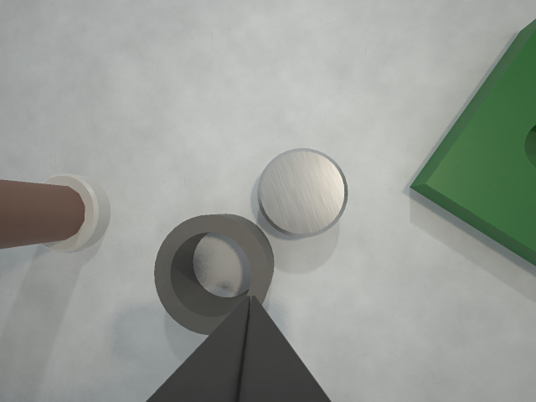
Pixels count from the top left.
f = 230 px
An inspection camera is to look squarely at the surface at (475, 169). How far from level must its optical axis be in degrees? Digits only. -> 90
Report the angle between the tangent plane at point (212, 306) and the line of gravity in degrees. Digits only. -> 0
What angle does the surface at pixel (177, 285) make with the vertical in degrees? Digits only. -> 0
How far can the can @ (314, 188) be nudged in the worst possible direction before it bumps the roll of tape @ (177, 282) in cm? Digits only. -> 1.5
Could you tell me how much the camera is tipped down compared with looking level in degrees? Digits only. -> 83
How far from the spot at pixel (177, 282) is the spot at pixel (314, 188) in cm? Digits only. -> 15.9
